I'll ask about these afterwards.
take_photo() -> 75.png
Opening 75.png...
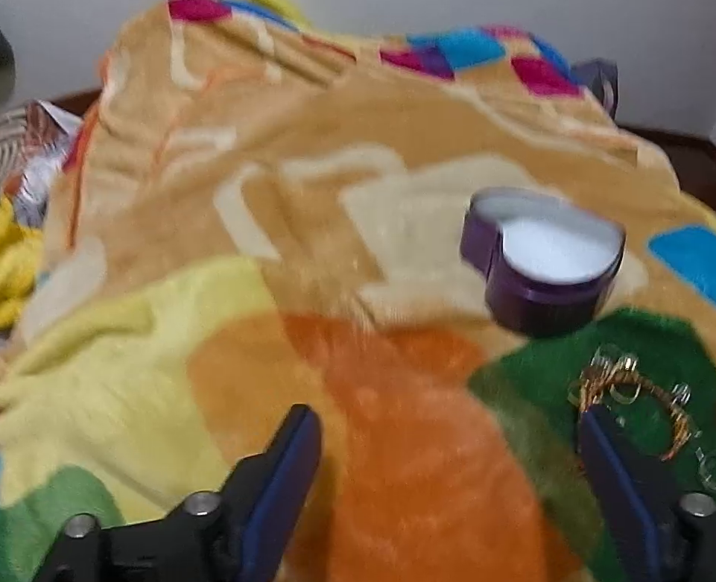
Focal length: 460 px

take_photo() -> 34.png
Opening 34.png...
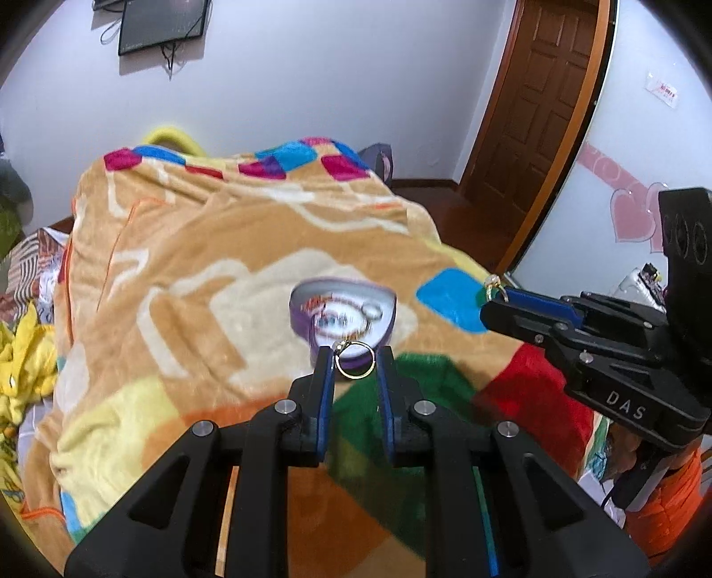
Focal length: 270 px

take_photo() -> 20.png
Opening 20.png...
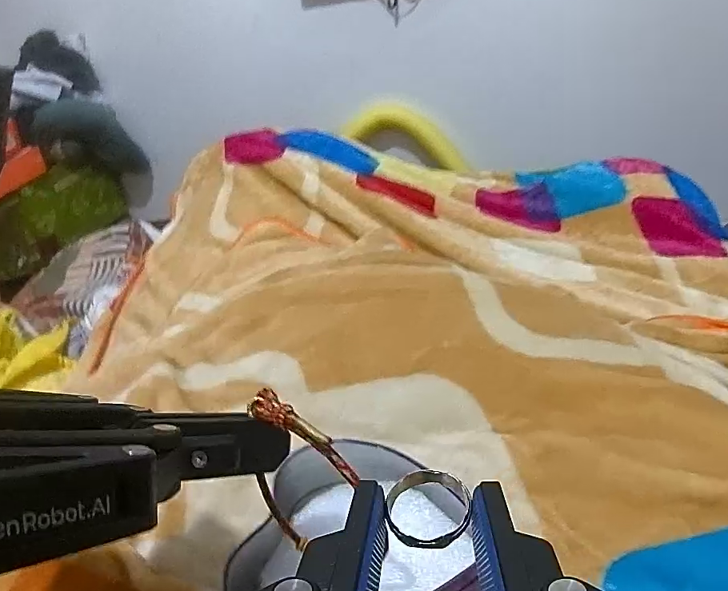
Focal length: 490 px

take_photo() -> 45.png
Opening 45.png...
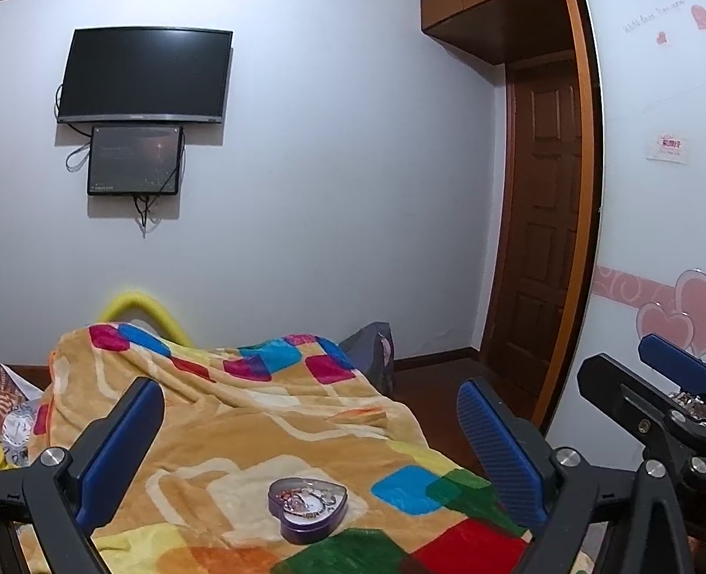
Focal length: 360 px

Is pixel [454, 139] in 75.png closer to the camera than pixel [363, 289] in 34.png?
no
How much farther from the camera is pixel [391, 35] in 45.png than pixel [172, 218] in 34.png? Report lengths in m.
1.247 meters
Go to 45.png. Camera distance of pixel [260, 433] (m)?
approximately 0.528 meters
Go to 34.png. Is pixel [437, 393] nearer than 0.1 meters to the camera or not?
no
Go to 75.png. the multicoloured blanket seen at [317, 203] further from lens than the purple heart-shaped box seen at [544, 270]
yes
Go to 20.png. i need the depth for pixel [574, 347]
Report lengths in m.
approximately 0.279 meters
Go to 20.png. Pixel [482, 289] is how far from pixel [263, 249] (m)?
approximately 0.275 meters
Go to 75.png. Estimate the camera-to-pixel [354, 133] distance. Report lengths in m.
approximately 0.349 meters
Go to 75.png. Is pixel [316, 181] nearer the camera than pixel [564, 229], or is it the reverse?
pixel [564, 229]
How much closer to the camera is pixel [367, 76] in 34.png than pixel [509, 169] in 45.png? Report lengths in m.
0.890 meters
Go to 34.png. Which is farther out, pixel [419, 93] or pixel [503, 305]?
pixel [419, 93]
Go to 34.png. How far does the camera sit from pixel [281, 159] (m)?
approximately 0.656 meters
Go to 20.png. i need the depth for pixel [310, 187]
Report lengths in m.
approximately 0.597 meters
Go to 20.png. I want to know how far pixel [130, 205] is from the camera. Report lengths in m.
approximately 1.763 meters
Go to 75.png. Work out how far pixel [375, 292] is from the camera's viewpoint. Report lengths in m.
approximately 0.247 meters
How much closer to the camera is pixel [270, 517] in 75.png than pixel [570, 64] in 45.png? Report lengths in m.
1.422 meters
